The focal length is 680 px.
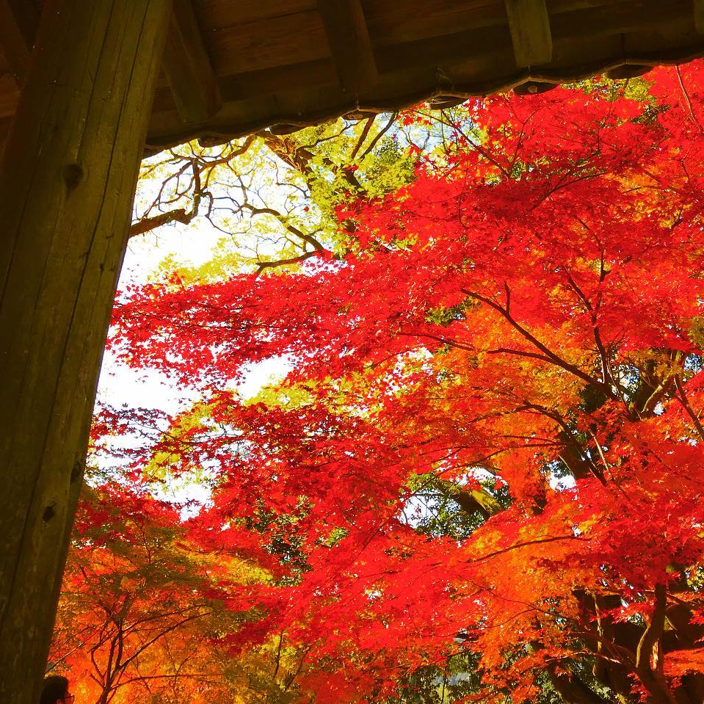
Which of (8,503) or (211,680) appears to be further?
(211,680)

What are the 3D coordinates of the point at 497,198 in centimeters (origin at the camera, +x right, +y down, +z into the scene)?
(117, -123, 551)

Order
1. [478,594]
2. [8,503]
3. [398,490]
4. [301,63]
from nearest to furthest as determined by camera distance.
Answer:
[8,503] < [301,63] < [398,490] < [478,594]

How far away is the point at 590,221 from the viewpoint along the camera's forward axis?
247 inches

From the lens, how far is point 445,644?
9.17 meters

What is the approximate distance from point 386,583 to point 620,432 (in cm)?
271

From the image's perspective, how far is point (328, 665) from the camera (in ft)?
34.5

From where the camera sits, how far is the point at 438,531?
14.5 m

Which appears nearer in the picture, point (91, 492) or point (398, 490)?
point (398, 490)

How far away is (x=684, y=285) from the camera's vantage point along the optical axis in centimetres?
645

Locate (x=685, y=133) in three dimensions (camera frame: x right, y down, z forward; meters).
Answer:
(3.13, -2.06, 6.48)

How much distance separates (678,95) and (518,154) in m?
1.69

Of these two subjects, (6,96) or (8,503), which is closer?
(8,503)

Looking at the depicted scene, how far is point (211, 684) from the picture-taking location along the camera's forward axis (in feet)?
26.7

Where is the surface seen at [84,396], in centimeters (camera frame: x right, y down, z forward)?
(-52, 9, 131)

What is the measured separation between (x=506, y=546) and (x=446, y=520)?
24.8ft

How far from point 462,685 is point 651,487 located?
979cm

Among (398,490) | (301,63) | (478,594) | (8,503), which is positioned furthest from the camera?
(478,594)

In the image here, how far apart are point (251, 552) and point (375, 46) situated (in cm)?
806

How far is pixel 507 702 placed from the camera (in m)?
13.9

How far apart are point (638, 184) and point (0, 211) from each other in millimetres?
7425

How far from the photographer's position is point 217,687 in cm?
820

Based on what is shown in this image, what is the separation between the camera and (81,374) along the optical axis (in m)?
1.31
